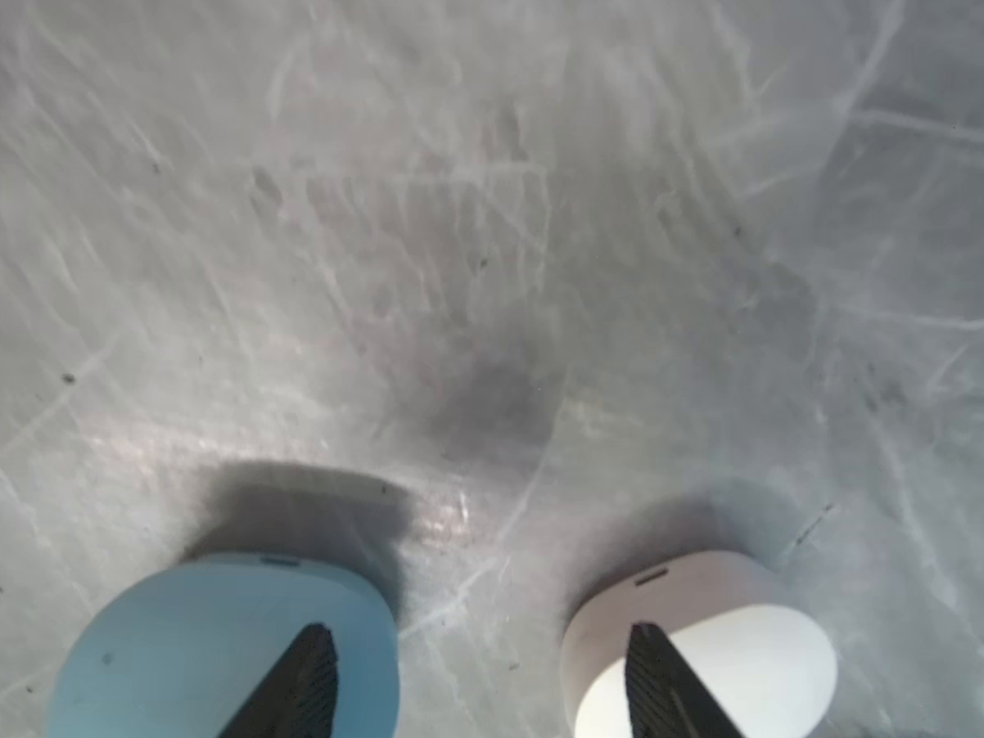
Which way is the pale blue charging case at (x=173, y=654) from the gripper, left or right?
Left.
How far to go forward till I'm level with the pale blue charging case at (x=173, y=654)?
7 mm.
